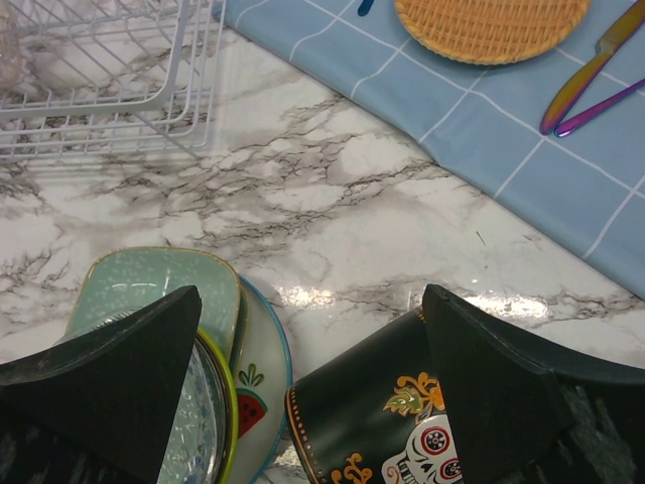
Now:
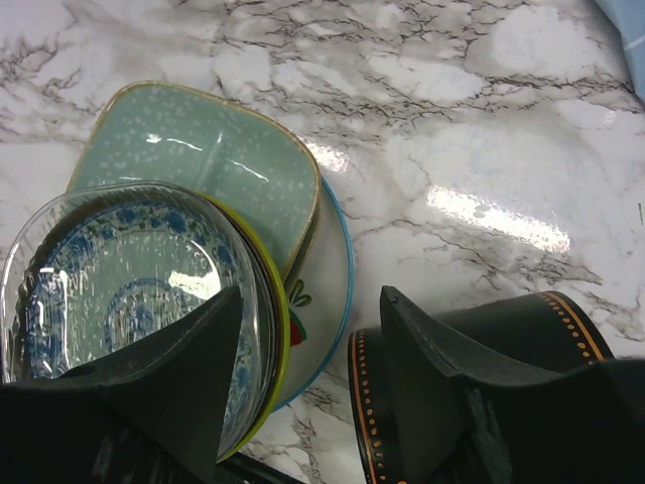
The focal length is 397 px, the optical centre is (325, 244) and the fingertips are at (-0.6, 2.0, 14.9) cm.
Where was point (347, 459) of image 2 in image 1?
out of view
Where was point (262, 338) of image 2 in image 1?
[215, 406]
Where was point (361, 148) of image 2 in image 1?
[275, 256]
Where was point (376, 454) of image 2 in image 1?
[318, 472]
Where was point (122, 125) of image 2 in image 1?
[99, 285]
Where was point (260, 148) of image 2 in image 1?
[196, 272]
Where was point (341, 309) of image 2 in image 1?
[284, 375]
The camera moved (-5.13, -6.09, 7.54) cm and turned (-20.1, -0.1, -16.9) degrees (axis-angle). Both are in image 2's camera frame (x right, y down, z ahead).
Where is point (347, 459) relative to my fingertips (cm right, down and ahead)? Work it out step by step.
Match in image 1: out of view, so can't triangulate
Depth by eye ≈ 27.5 cm
Right of the camera ≈ 1.5 cm
Down from the camera ≈ 15.1 cm
From the fingertips = (right, down, depth) - fingertips = (1.5, 15.1, 27.5) - (-0.6, 2.0, 14.9) = (2.1, 13.1, 12.6) cm
Is that point where the fingertips would close? no
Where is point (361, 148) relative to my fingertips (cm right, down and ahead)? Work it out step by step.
Match in image 1: (275, 256)
Lens distortion: small
Without the rotation = (275, 256) rotated by (20.1, 0.1, 16.9) degrees = (293, 98)
Shift in x = 293 - 361 = -68 px
Pixels from centre = 293 - 325 = -32 px
Depth = (focal length * move right - pixels from centre * move ahead) / shift = (397 * (-5.13) - (-32) * 7.54) / (-68) = (-2036.61 - (-241.28)) / (-68) = -1795.33 / (-68) = 26.4 cm
Right of the camera = (x - centre x) * depth / focal length = (361 - 325) * 26.4 / 397 = 2.4 cm
Down from the camera = (y - centre y) * depth / focal length = (148 - 244) * 26.4 / 397 = -6.4 cm
From the fingertips = (right, down, depth) - fingertips = (2.4, -6.4, 26.4) - (-0.6, 2.0, 14.9) = (3.0, -8.4, 11.5) cm
Is that point where the fingertips would close? no
